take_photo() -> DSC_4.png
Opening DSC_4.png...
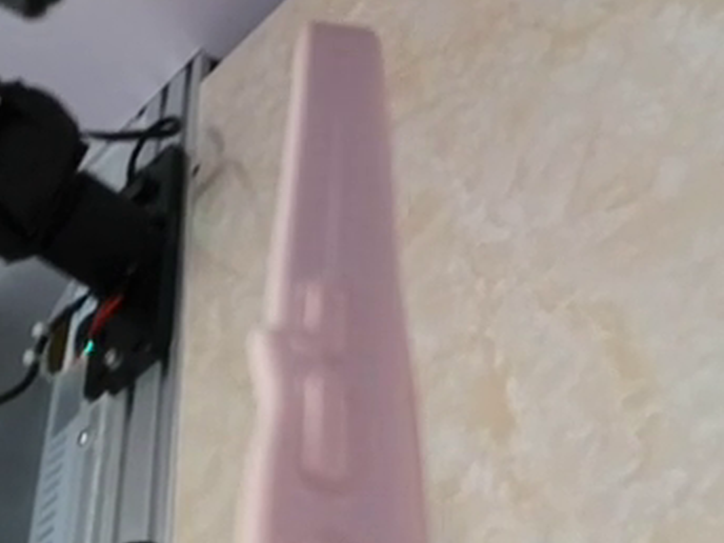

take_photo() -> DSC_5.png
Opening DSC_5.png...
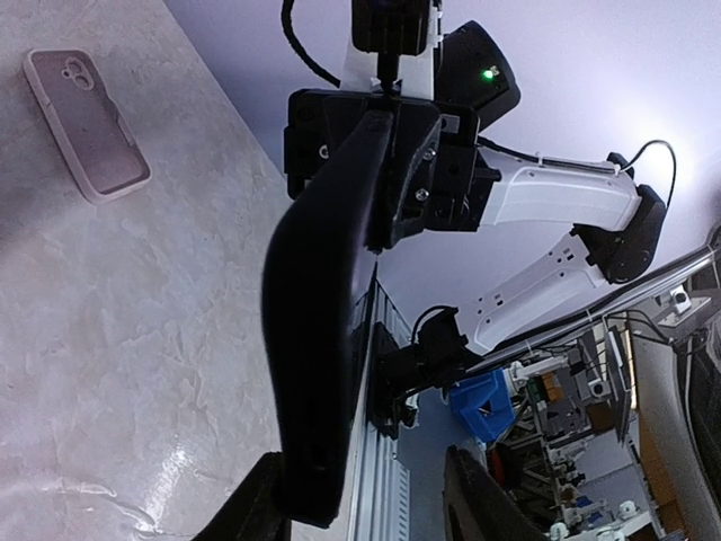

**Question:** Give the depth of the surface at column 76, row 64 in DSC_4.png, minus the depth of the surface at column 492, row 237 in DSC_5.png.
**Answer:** 138 mm

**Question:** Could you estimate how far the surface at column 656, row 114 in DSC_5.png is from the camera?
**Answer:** approx. 520 mm

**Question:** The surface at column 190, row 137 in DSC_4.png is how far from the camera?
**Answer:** approx. 735 mm

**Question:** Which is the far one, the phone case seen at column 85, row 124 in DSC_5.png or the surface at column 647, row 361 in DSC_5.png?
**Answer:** the surface at column 647, row 361 in DSC_5.png

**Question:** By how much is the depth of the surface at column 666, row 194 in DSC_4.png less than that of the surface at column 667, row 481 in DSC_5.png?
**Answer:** 2985 mm

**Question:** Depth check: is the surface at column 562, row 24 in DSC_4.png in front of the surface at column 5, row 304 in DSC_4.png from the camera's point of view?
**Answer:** yes

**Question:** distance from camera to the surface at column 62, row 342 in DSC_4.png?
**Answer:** approx. 698 mm

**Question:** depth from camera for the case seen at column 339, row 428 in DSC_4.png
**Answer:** approx. 75 mm

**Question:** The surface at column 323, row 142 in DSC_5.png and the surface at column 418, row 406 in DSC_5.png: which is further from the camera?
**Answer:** the surface at column 418, row 406 in DSC_5.png

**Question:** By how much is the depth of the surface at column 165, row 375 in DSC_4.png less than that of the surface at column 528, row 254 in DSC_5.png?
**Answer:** 139 mm

